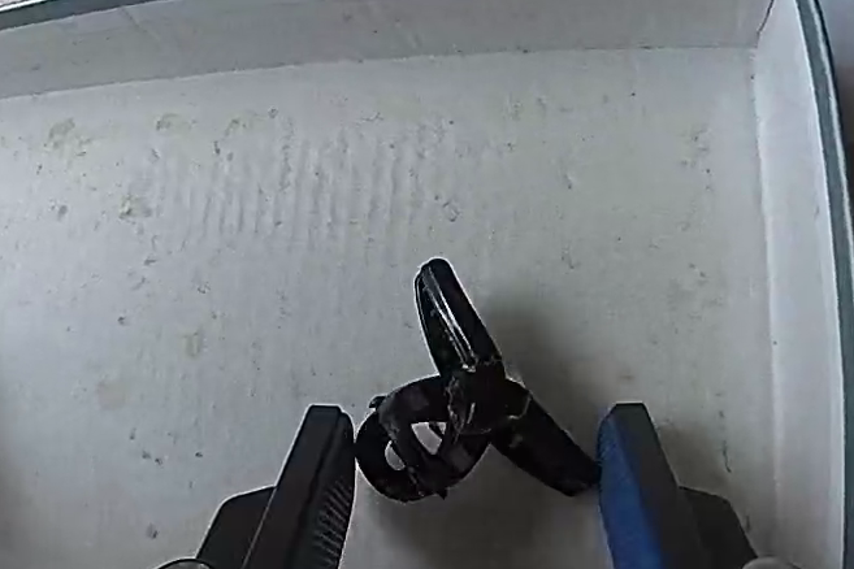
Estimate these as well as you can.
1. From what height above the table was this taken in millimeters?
It's 136mm up.
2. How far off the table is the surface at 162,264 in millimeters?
Its height is 0mm.
